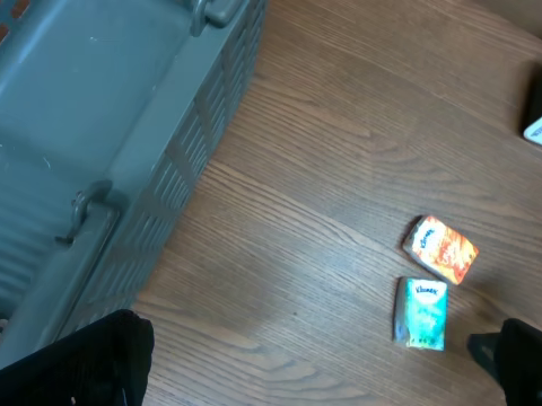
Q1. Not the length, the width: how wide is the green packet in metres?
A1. That'd be about 0.054 m.

